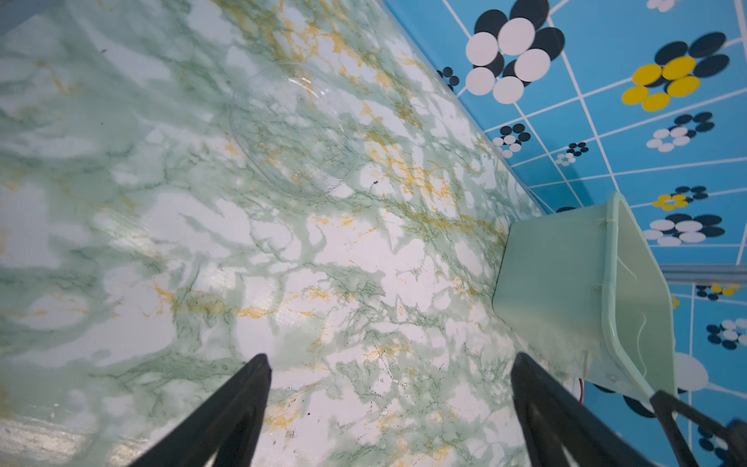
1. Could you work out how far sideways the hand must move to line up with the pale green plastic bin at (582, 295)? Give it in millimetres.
293 mm to the right.
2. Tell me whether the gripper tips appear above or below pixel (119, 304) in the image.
Below.
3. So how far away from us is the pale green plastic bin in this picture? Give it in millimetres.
Around 391 mm.
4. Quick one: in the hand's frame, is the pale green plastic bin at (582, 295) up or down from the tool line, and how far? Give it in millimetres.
184 mm down.
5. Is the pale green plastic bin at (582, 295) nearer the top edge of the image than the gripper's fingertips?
Yes.
